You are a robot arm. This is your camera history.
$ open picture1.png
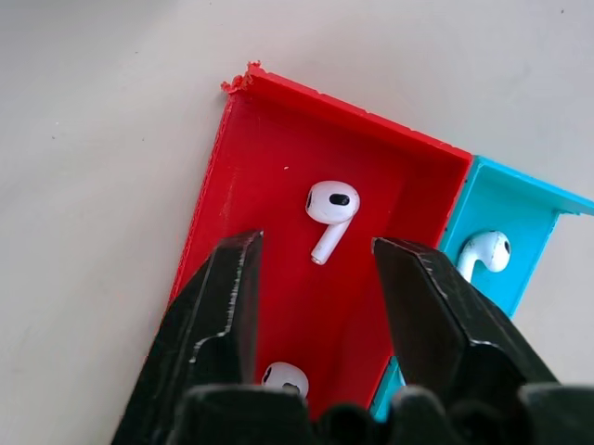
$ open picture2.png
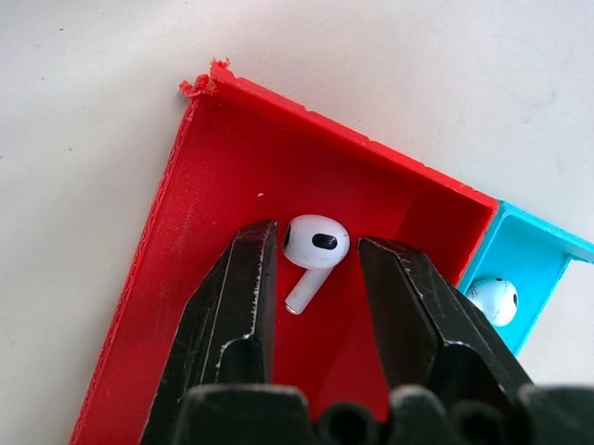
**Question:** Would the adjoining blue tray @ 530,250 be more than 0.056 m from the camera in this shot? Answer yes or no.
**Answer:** yes

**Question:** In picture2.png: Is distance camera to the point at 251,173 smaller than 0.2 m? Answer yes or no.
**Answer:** yes

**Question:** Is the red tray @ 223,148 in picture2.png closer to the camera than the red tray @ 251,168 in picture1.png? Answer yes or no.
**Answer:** yes

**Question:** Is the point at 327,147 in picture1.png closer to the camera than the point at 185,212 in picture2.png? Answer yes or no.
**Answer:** no

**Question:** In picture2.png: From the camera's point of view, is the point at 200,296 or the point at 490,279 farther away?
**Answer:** point at 490,279

